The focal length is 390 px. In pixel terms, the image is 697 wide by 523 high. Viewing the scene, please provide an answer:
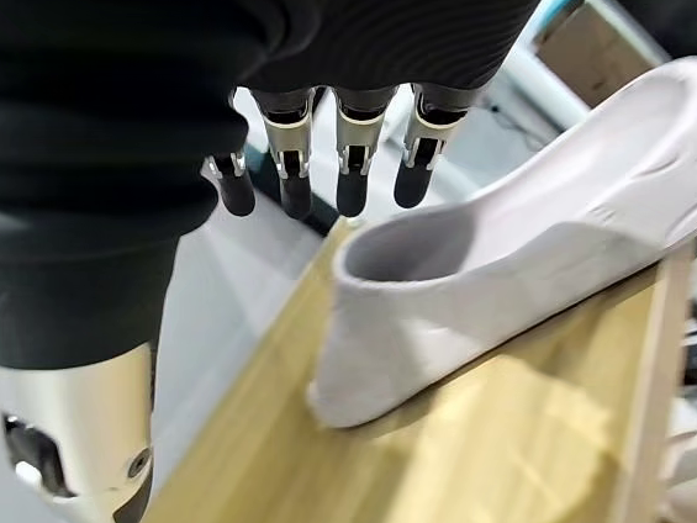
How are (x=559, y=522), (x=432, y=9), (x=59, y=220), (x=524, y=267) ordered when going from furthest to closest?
1. (x=524, y=267)
2. (x=559, y=522)
3. (x=432, y=9)
4. (x=59, y=220)

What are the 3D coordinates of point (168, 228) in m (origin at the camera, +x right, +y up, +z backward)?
(-0.026, 0.005, -0.056)

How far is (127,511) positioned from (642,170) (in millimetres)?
187

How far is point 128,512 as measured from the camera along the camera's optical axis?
3.05 inches

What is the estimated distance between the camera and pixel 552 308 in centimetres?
16.7

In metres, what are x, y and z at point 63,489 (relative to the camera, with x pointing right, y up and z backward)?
(-0.052, -0.041, -0.067)

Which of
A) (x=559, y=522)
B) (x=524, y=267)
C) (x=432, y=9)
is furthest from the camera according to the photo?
(x=524, y=267)

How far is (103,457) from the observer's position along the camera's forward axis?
0.220ft

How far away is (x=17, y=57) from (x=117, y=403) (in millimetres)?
52

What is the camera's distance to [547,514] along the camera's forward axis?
0.117 m

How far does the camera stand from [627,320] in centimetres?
14.6

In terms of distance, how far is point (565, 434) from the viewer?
0.430 feet

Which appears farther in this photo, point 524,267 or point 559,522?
point 524,267

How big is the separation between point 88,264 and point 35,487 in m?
0.048

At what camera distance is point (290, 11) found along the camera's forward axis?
5.4 centimetres

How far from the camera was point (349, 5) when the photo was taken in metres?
0.064

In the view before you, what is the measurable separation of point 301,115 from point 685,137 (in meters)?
0.134

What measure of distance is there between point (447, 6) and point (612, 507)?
0.128 meters

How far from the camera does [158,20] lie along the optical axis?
0.142ft

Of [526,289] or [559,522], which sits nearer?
[559,522]

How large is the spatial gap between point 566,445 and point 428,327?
6.7cm

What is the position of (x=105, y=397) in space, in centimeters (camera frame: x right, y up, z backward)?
(-4.0, -2.3, -6.2)

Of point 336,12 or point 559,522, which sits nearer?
point 336,12
